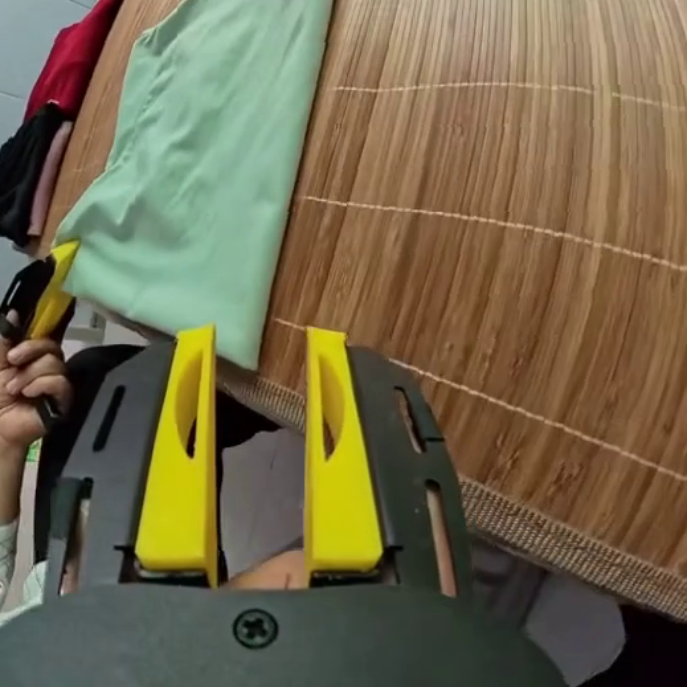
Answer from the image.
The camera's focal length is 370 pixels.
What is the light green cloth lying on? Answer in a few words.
A brown bamboo mat
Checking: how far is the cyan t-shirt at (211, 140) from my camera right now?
roughly 269 mm
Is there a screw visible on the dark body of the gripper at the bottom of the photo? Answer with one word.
Yes
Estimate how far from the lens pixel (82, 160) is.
roughly 516 mm
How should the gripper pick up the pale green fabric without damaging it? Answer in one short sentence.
Pinch it gently by an edge and lift slowly so it doesn't snag or stretch.
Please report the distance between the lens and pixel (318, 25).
roughly 211 mm
